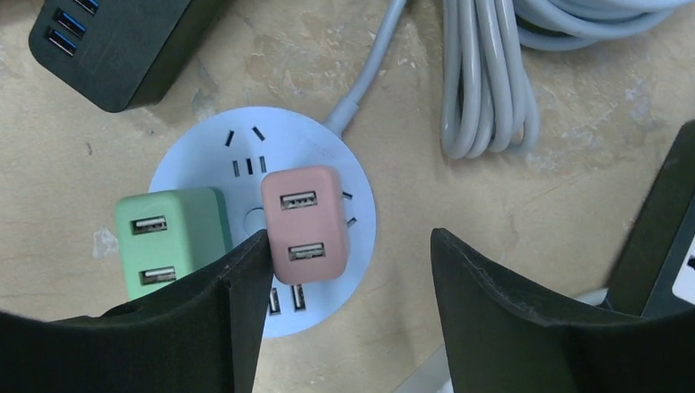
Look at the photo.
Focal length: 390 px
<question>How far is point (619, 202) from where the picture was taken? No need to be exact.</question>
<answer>Maybe 20 centimeters.</answer>
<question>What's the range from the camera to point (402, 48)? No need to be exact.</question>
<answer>Roughly 20 centimeters.</answer>
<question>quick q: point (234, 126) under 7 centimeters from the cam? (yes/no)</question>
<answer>no</answer>
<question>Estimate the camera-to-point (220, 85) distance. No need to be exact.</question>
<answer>I'd estimate 21 centimeters.</answer>
